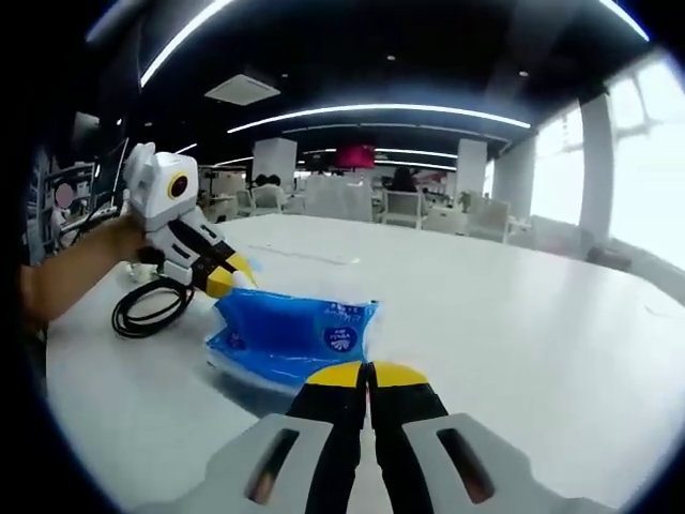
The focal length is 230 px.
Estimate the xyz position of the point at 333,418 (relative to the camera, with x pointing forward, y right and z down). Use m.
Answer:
(0.063, -0.010, 0.052)

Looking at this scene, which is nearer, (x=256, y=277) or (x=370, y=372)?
(x=370, y=372)

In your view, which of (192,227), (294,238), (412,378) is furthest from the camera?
(294,238)

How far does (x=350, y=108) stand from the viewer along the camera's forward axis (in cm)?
356.1

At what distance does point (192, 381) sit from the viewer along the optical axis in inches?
5.32

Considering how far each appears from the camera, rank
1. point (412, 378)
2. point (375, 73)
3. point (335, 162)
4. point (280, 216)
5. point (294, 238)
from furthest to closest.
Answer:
1. point (335, 162)
2. point (375, 73)
3. point (280, 216)
4. point (294, 238)
5. point (412, 378)

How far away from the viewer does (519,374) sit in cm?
17.3

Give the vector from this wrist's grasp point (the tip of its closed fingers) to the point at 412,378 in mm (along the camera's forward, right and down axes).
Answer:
(-39, 10, -4)

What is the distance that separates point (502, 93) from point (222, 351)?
4.232 m

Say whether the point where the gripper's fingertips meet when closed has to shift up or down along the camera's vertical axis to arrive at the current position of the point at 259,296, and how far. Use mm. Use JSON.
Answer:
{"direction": "up", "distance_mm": 31}

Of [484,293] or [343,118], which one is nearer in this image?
[484,293]

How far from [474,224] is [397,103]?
8.978 feet

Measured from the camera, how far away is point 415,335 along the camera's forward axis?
0.247 meters

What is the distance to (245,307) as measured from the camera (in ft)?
0.475

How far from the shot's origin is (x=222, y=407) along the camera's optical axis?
12.3cm

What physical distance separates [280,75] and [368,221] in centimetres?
294.1

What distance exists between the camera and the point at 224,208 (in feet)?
13.589

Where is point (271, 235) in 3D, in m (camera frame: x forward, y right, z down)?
(0.689, -0.299, -0.083)

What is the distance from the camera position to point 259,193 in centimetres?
289.0

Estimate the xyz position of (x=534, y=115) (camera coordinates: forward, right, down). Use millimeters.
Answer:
(2654, 3145, -2696)

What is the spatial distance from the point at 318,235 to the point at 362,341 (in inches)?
24.76

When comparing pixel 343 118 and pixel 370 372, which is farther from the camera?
pixel 343 118

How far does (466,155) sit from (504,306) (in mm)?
5807

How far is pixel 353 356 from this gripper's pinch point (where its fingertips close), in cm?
1.8

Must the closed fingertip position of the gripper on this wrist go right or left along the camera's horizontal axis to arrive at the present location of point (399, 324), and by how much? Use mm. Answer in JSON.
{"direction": "right", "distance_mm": 31}

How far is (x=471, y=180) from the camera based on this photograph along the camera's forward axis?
5.015 metres

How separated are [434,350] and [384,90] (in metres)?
4.015
